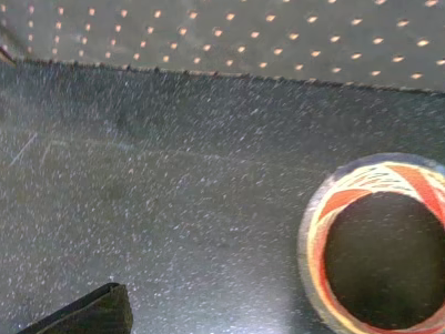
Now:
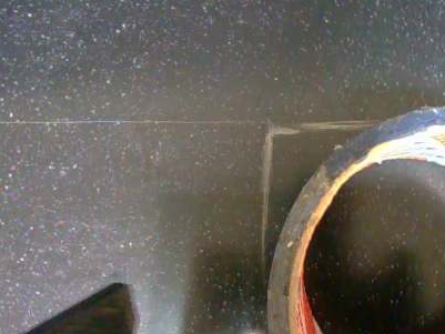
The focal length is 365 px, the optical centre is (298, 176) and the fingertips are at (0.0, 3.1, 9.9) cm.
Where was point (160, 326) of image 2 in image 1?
[243, 279]
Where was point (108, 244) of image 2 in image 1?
[224, 227]
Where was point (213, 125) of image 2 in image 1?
[295, 170]
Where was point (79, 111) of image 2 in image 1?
[223, 152]
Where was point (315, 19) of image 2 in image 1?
[363, 119]
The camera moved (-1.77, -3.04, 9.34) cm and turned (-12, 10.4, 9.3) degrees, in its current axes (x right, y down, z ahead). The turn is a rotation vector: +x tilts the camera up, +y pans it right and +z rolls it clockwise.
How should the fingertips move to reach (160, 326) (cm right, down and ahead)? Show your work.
Same point in image 1: (243, 279)
Lens distortion: small
Corrected for the turn = (243, 279) rotated by (12, -10.4, -9.3) degrees = (188, 215)
Shift in y = 215 - 326 = -111 px
Pixels from centre = 215 - 176 = 39 px
Depth = (focal length * move down - pixels from centre * move ahead) / shift = (365 * (-3.04) - 39 * 9.34) / (-111) = (-1109.6 - 364.26) / (-111) = -1473.86 / (-111) = 13.3 cm
Right of the camera = (x - centre x) * depth / focal length = (160 - 298) * 13.3 / 365 = -5.0 cm
Down from the camera = (y - centre y) * depth / focal length = (326 - 176) * 13.3 / 365 = 5.5 cm
From the fingertips = (right, down, depth) - fingertips = (-5.0, 5.5, 13.3) - (0.0, 3.1, 9.9) = (-5.0, 2.4, 3.4) cm
Would closing now pinch that exact spot? no
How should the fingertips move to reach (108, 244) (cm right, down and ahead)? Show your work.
Same point in image 1: (224, 227)
Lens distortion: small
Corrected for the turn = (224, 227) rotated by (12, -10.4, -9.3) degrees = (156, 168)
Shift in y = 168 - 244 = -76 px
Pixels from centre = 168 - 176 = -8 px
Depth = (focal length * move down - pixels from centre * move ahead) / shift = (365 * (-3.04) - (-8) * 9.34) / (-76) = (-1109.6 - (-74.72)) / (-76) = -1034.88 / (-76) = 13.6 cm
Right of the camera = (x - centre x) * depth / focal length = (108 - 298) * 13.6 / 365 = -7.1 cm
Down from the camera = (y - centre y) * depth / focal length = (244 - 176) * 13.6 / 365 = 2.5 cm
From the fingertips = (right, down, depth) - fingertips = (-7.1, 2.5, 13.6) - (0.0, 3.1, 9.9) = (-7.1, -0.6, 3.7) cm
Would closing now pinch that exact spot? no
